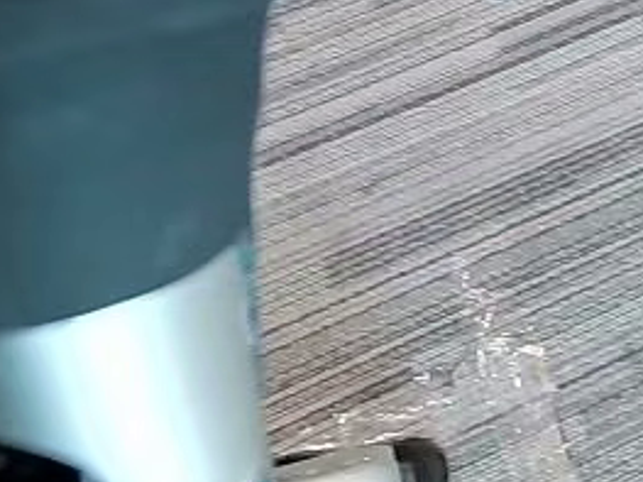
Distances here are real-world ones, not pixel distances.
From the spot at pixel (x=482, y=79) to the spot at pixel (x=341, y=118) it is 15.2cm.
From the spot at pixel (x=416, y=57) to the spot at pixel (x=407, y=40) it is 2.4cm.
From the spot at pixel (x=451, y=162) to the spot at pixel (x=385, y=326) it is 17.2cm.
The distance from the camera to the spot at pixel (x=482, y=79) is 73.7cm.
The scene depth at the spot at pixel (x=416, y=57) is 76.1cm.
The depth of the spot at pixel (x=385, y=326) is 70.3cm.
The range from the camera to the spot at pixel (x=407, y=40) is 76.9cm.
